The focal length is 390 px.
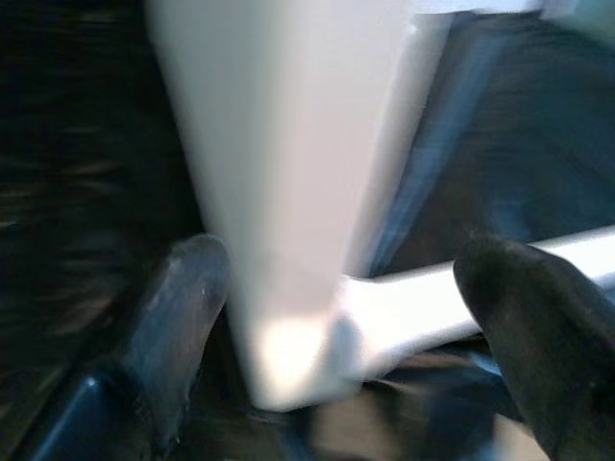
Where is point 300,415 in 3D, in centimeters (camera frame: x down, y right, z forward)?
(8.4, -0.6, 17.7)

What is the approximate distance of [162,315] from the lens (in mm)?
66

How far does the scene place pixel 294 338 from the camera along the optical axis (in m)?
0.150

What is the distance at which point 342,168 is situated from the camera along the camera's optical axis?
105 mm

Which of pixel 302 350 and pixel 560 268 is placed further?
pixel 302 350

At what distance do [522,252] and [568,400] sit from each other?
2.9 cm

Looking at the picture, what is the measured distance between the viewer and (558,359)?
0.215ft

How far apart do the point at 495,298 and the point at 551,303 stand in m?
0.018

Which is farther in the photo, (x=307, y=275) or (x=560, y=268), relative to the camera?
(x=307, y=275)

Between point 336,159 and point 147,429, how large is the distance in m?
0.073

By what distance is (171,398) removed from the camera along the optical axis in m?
0.070

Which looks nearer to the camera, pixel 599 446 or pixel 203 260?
pixel 599 446

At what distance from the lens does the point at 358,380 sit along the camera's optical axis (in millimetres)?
186

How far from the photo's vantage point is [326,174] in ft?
0.345

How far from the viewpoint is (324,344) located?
16.0 cm

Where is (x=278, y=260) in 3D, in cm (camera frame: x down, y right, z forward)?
(0.9, -1.1, 12.3)

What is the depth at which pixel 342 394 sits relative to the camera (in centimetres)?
18.4

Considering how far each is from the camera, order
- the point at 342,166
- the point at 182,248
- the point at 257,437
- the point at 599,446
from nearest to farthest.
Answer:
1. the point at 599,446
2. the point at 182,248
3. the point at 342,166
4. the point at 257,437

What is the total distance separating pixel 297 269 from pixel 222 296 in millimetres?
33

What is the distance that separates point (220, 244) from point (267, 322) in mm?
55

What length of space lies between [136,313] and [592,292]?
0.252 ft

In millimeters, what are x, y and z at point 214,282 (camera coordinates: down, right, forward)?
(12, -23, 90)

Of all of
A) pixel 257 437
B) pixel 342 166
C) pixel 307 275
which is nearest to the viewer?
pixel 342 166
